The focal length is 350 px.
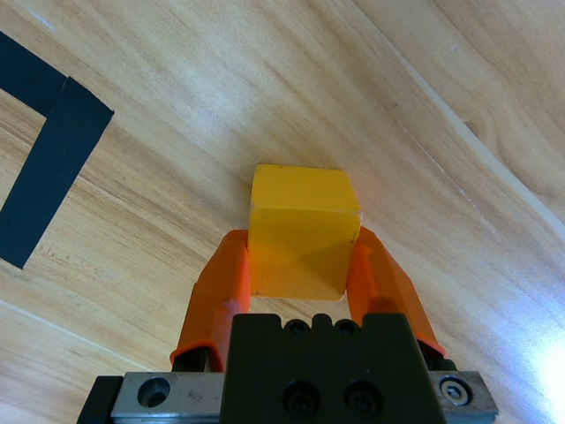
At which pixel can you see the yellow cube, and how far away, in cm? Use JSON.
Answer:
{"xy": [301, 231], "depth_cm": 12.1}

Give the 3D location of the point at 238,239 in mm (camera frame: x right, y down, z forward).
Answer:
(-16, 8, 129)

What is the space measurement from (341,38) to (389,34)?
1.8 cm

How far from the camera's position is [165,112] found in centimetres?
13.7

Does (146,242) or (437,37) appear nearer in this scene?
(437,37)

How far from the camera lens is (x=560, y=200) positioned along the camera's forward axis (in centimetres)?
15.9

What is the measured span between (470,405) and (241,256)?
0.08 metres

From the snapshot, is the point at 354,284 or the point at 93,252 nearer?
the point at 354,284

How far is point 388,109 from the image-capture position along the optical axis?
13.8 centimetres

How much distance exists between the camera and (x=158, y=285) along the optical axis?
0.18m

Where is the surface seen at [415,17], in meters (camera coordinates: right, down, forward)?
(0.047, -0.072, 0.122)

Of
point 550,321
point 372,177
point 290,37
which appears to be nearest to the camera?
point 290,37

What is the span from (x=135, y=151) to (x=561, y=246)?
20.8cm

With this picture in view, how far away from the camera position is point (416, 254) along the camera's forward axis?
17.3 centimetres

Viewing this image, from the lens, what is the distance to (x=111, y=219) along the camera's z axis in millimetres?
161

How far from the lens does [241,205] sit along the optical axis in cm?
15.8

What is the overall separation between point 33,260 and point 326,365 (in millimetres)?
169

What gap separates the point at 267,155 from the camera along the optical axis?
0.481 feet
